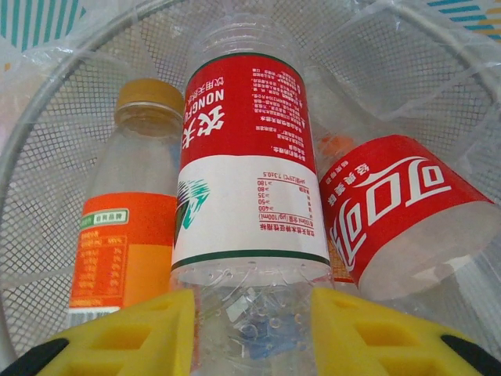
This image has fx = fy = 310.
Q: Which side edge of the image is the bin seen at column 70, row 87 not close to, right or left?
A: right
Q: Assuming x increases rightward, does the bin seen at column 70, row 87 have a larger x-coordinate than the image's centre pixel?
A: no
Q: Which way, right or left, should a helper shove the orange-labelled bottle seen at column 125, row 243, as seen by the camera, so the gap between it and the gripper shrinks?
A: right
